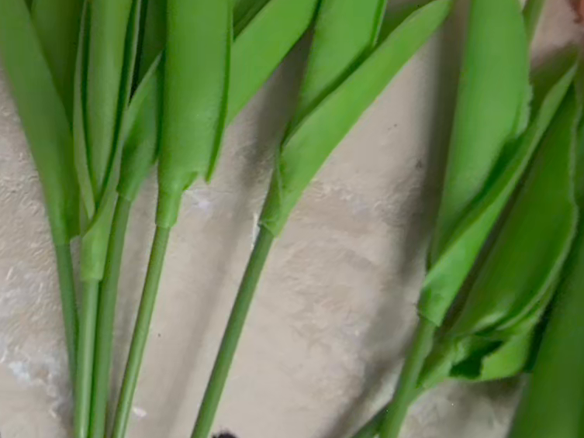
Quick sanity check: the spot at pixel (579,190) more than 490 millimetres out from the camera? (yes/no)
no
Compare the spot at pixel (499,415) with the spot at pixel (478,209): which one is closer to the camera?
The spot at pixel (478,209) is closest.
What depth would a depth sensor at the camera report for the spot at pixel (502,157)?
Maybe 201 millimetres.
